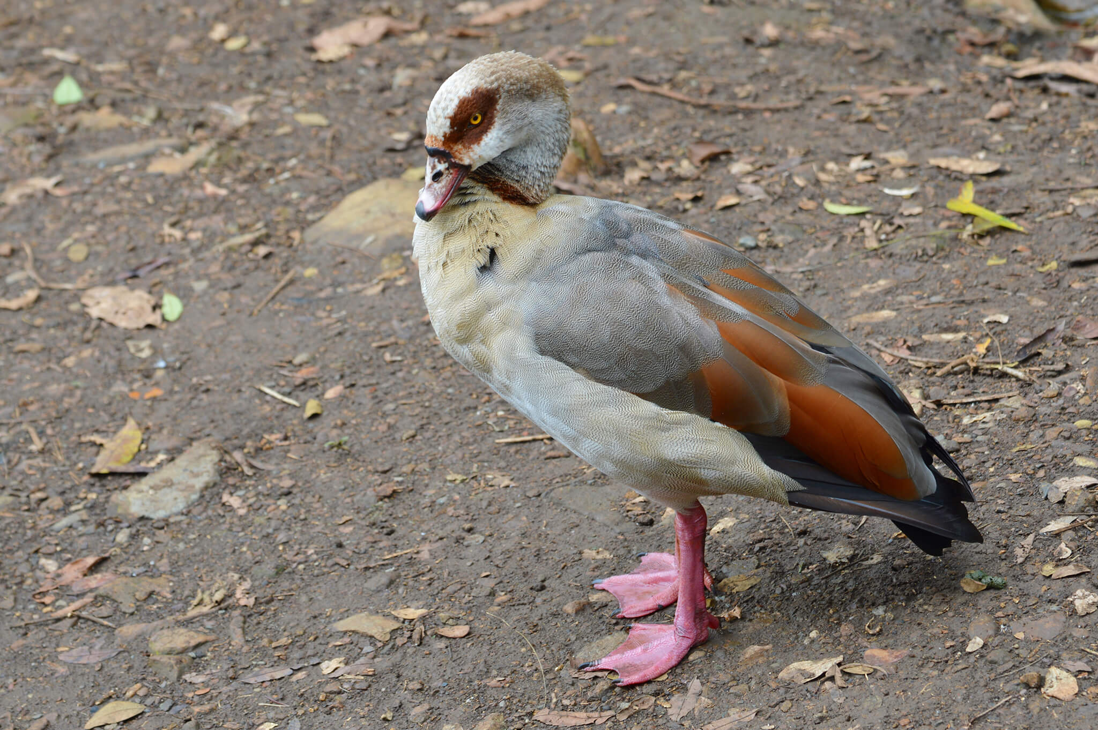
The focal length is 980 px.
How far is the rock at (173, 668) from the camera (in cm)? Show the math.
Edges: (147, 663), (192, 663)
Real size ≈ 16.6 cm
Size in the image = 192 − 147 = 45 px
Distance from the camera = focal length × real size / size in the image = 980 × 16.6 / 45 = 361.5 cm
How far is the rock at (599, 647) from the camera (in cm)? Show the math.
Edges: (571, 660), (627, 636)
Real size ≈ 21.7 cm
Size in the image = √((627 − 571)² + (660 − 636)²) = 61 px
Distance from the camera = focal length × real size / size in the image = 980 × 21.7 / 61 = 348.6 cm
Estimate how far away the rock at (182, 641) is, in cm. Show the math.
Edges: (148, 644), (216, 637)
Real size ≈ 26.2 cm
Size in the image = √((216 − 148)² + (644 − 637)²) = 68 px
Distance from the camera = focal length × real size / size in the image = 980 × 26.2 / 68 = 377.6 cm
